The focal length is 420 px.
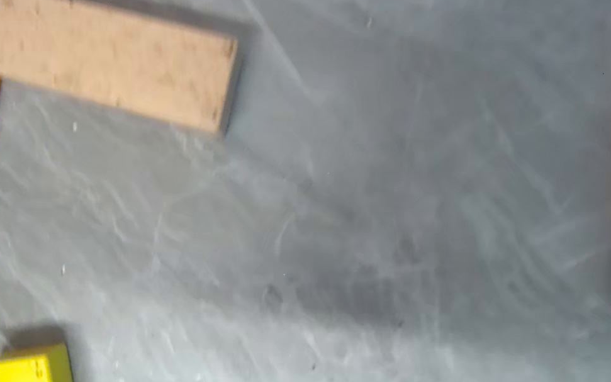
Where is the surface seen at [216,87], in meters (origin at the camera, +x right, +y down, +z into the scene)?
(-0.031, -0.032, 0.144)

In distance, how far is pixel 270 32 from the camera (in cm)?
16.1

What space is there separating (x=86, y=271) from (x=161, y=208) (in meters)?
0.04

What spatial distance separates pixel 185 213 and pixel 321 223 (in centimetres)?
5.1

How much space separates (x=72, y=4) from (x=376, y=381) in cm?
16.5

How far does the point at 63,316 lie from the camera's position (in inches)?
5.94

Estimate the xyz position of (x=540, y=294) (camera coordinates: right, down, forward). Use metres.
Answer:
(0.081, 0.035, 0.161)

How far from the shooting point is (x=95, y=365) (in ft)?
0.49

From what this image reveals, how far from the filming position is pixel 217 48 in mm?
144

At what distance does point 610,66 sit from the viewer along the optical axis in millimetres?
166

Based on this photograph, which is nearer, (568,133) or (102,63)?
(102,63)

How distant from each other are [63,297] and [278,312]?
0.278ft

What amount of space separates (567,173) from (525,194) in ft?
0.05

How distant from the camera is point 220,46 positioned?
144 millimetres

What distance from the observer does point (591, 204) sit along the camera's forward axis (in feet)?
0.54

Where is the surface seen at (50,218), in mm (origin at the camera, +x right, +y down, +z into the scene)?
(-100, 10, 152)

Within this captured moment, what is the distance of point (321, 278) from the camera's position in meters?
0.16

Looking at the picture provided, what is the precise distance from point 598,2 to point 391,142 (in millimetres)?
79

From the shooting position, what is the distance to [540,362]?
160 millimetres
